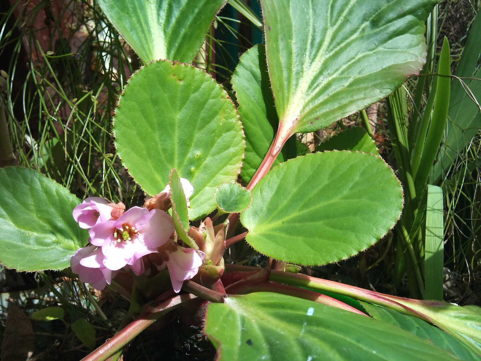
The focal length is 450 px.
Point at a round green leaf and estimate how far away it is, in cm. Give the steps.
Pixel: (322, 207)
Opposite edges: (246, 227), (401, 187)
Size in the image = sqrt((401 - 246)^2 + (227 - 187)^2) = 160 px
Physical size: about 10.8 cm
Distance = focal length * physical size / size in the image = 450 * 10.8 / 160 = 30.4 cm
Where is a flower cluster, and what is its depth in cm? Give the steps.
Pixel: (130, 242)
Opposite edges: (89, 238), (203, 257)
Size in the image = sqrt((203 - 89)^2 + (257 - 238)^2) = 116 px
Physical size: about 7.1 cm
Distance = focal length * physical size / size in the image = 450 * 7.1 / 116 = 27.5 cm
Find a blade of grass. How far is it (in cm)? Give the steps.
Pixel: (436, 120)
Opposite edges: (420, 195), (447, 39)
Size in the image = sqrt((447 - 420)^2 + (195 - 39)^2) = 158 px
Physical size: about 13.7 cm
Distance = focal length * physical size / size in the image = 450 * 13.7 / 158 = 39.0 cm
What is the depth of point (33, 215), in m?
0.32
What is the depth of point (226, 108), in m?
0.33
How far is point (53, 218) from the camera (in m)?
0.32
